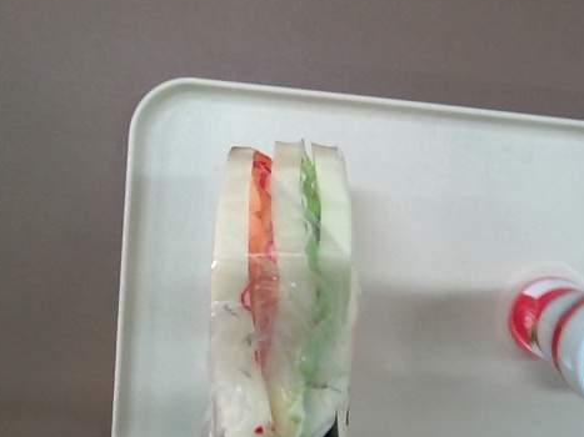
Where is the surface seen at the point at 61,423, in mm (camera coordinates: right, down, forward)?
(-141, 127, 297)

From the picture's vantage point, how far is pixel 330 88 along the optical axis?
0.282 metres

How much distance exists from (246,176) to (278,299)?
0.058 m

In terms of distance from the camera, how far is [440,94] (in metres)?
0.280

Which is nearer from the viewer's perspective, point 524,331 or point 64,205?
point 524,331

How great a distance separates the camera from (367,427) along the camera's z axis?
0.288 meters

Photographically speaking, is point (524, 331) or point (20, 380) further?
point (20, 380)

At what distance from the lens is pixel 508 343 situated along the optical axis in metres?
0.283

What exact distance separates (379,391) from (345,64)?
0.195 meters

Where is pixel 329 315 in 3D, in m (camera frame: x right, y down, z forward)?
(0.012, 0.030, 0.149)

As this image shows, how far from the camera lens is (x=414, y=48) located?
0.280m

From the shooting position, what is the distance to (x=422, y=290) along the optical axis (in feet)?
0.929

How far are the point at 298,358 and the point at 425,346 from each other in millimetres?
170

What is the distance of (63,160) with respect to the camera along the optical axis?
0.289 metres

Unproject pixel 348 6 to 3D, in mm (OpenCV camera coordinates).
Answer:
(32, -120, 280)

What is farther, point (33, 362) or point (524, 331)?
point (33, 362)

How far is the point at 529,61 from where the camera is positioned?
27.7cm

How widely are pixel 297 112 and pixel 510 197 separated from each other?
0.440 feet

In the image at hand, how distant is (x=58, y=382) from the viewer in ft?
0.969

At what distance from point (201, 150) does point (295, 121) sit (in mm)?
56

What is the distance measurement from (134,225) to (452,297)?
0.628 ft
